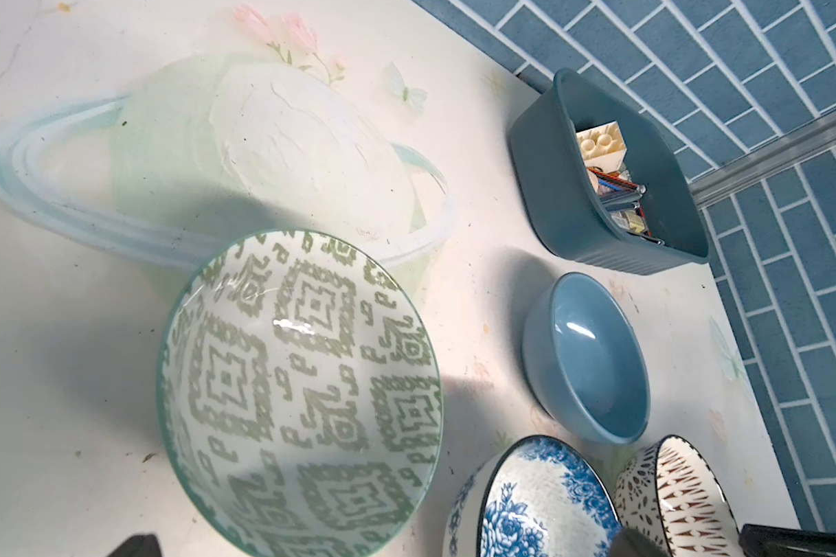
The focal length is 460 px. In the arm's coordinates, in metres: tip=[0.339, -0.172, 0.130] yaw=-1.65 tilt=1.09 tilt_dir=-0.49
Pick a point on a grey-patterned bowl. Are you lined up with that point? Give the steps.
Grey-patterned bowl: at (300, 400)
Going straight down, the gripper lands at: (195, 537)
Error right in the image: about 0.027 m
Error up in the image: about 0.049 m
Image right, in the arm's axes = (cos(yaw), sin(yaw)) = (cos(-1.65), sin(-1.65)) = (-0.079, -0.997)
Image up, in the arm's axes = (-sin(yaw), cos(yaw)) = (0.997, -0.079)
Move = error right * image right + error up * image up = 0.027 * (-0.079, -0.997) + 0.049 * (0.997, -0.079) = (0.047, -0.031) m
Target = tip + move = (0.339, -0.172) + (0.047, -0.031) = (0.386, -0.203) m
Length of the move = sqrt(0.047^2 + (-0.031)^2) = 0.056 m
Lined up (within 0.02 m)? 0.056 >= 0.02, so no
